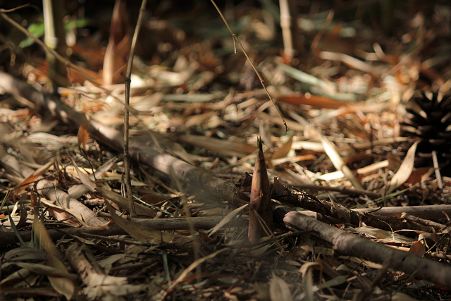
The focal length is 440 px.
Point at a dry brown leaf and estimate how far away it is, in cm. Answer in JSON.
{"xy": [220, 145], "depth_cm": 64.9}
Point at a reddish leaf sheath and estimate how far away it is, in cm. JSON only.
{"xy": [260, 200], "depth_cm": 41.2}
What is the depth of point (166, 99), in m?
0.822
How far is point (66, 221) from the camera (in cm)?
47.5
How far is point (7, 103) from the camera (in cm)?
78.6
